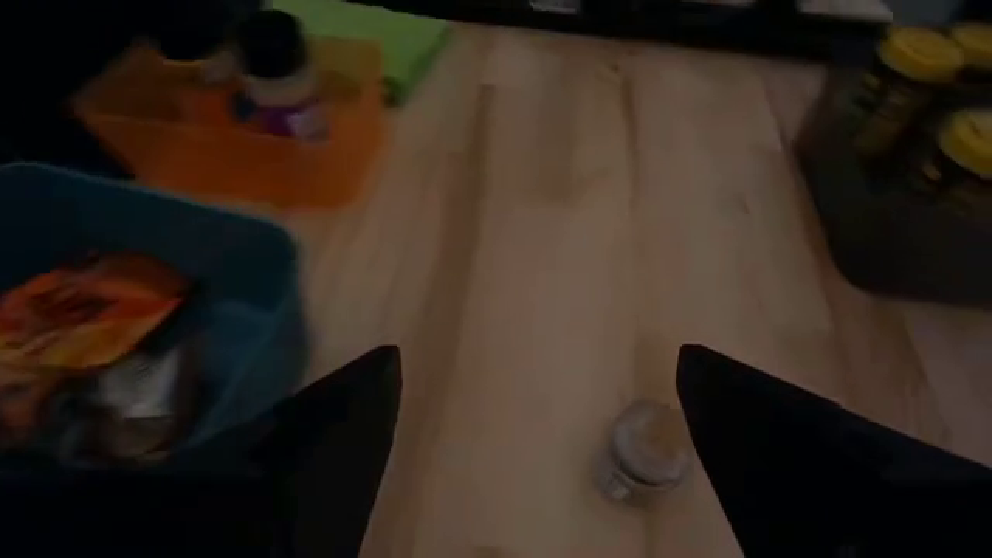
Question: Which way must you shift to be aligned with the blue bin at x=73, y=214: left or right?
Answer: left

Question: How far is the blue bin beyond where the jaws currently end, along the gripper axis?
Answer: 19.2 centimetres

